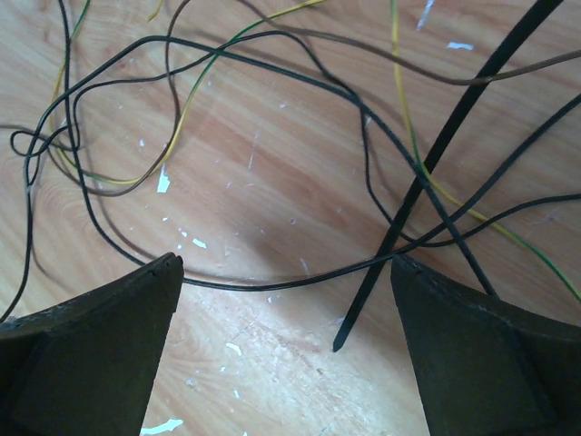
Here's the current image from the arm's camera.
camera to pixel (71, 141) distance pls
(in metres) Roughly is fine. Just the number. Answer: 0.22
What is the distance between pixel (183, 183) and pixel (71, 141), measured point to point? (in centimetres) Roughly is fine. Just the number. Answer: 9
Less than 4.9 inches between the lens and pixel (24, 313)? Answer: No.
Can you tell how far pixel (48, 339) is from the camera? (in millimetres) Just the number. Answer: 68
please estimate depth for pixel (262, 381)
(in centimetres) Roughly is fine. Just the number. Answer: 17
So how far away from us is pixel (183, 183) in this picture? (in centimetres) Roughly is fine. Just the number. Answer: 19
